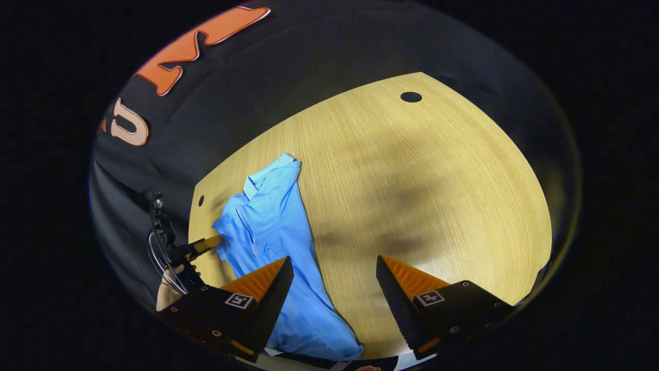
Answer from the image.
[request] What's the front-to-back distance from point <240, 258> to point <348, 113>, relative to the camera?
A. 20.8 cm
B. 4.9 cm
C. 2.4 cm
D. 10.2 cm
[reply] B. 4.9 cm
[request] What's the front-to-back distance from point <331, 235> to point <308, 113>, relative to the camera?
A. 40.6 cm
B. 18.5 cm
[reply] B. 18.5 cm
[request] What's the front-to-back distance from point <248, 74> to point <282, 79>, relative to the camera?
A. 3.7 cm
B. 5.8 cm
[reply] B. 5.8 cm
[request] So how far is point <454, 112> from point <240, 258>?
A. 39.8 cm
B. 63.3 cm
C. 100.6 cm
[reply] B. 63.3 cm
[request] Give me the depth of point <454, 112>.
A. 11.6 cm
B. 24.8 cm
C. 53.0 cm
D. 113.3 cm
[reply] B. 24.8 cm
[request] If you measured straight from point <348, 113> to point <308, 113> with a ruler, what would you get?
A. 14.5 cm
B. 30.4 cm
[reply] A. 14.5 cm
